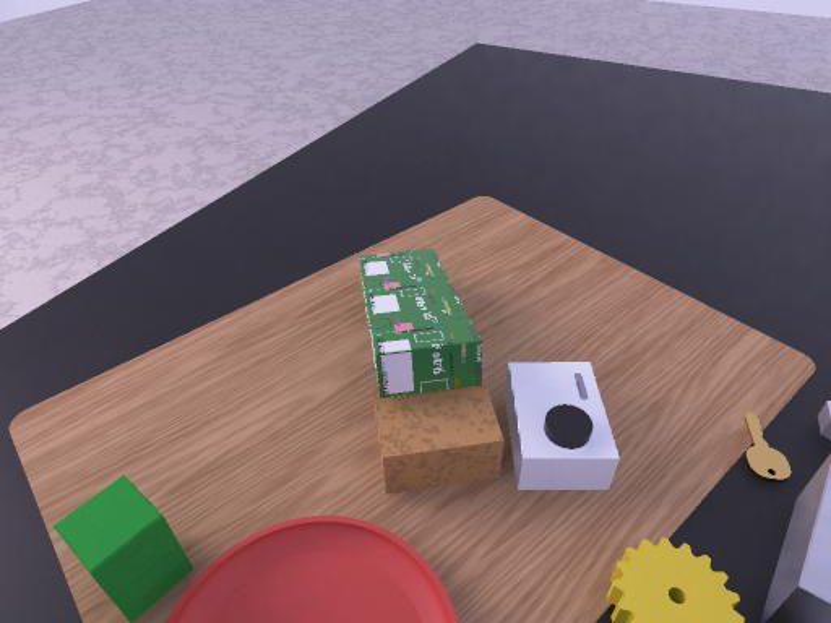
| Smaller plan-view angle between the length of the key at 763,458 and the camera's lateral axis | 80° |
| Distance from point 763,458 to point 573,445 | 116 mm |
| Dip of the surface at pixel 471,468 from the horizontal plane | 90° |
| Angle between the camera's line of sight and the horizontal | 40° |
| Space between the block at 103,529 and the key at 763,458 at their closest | 296 mm |
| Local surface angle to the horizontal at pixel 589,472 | 90° |
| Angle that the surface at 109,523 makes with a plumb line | 90° |
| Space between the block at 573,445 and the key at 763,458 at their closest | 80 mm |
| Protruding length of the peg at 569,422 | 6 mm |
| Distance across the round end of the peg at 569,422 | 24 mm |
